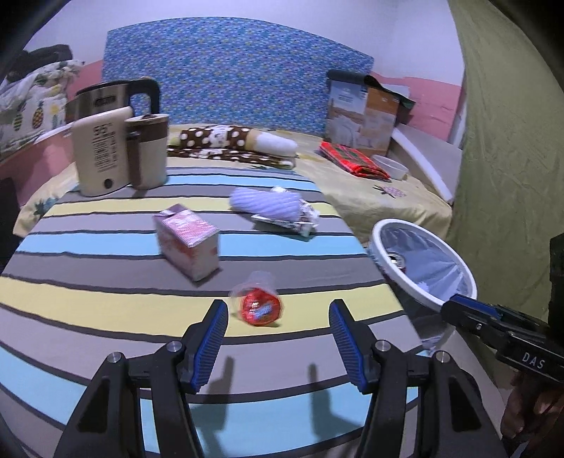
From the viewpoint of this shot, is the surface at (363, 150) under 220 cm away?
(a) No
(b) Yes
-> (b)
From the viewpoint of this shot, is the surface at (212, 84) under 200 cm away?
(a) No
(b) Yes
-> (b)
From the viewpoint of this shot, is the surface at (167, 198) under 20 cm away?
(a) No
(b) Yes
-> (a)
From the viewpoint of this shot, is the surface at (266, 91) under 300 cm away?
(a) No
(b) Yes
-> (b)
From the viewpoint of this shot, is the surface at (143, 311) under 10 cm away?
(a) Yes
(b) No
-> (b)
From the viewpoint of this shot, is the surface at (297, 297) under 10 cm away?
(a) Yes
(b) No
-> (b)
